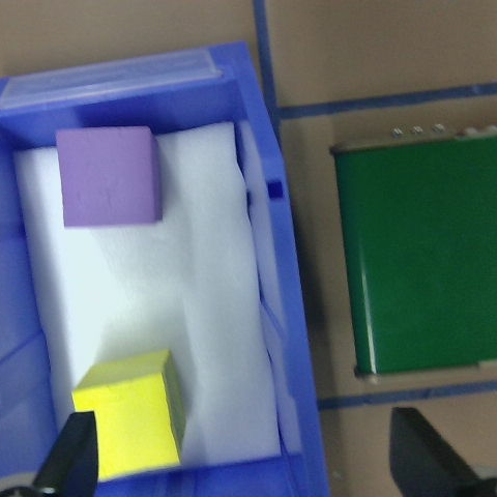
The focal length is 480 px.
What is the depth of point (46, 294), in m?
0.370
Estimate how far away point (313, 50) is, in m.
0.383
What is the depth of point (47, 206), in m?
0.367
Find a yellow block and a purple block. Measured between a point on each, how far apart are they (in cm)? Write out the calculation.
Yellow block: pixel (129, 413), depth ≈ 31.1 cm
Purple block: pixel (108, 177), depth ≈ 30.9 cm
Gap in the image plane ≈ 15.4 cm
Depth gap = 31.1 − 30.9 = 0.2 cm
Distance = √(gap in the image plane² + depth gap²) = √(15.4² + 0.2²) = 15.4 cm
